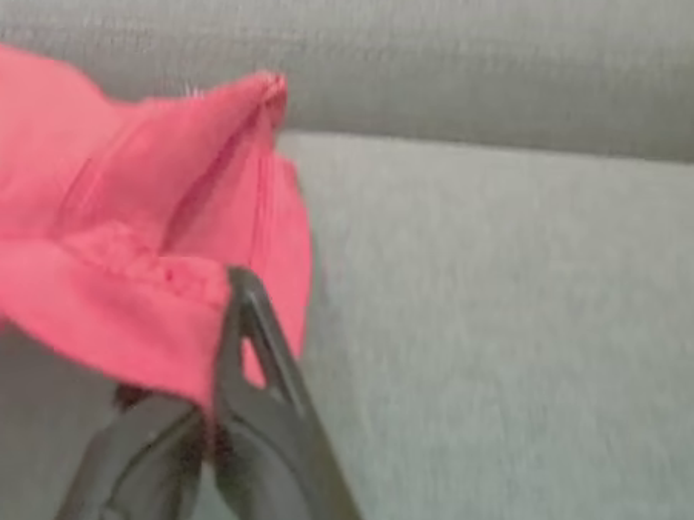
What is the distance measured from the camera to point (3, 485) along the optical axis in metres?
0.182

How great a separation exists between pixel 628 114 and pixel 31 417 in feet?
1.154

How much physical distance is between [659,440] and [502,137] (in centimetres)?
23.1

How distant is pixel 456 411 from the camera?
22.1 centimetres

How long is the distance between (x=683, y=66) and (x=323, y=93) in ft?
0.625

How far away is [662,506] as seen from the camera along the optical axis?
0.697ft

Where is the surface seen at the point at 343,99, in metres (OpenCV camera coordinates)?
(-0.003, -0.087, 0.414)

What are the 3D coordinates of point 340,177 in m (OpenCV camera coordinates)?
(-0.003, -0.032, 0.294)

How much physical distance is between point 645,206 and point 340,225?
0.386 feet

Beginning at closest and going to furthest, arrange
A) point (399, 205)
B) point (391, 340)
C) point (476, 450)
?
point (476, 450)
point (391, 340)
point (399, 205)

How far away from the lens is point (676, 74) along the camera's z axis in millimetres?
434

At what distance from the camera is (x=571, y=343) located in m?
0.245

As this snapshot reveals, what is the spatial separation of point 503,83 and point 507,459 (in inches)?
10.00

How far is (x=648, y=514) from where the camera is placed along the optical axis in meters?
0.210

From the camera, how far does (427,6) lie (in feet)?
1.360

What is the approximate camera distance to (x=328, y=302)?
24.1 cm

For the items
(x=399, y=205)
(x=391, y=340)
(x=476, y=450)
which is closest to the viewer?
(x=476, y=450)

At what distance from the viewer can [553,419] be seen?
22.5cm

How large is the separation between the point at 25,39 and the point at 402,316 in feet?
0.939

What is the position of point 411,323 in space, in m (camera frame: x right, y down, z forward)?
(0.019, 0.019, 0.241)

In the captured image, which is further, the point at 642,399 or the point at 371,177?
the point at 371,177

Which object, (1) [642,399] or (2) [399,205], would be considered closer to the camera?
(1) [642,399]
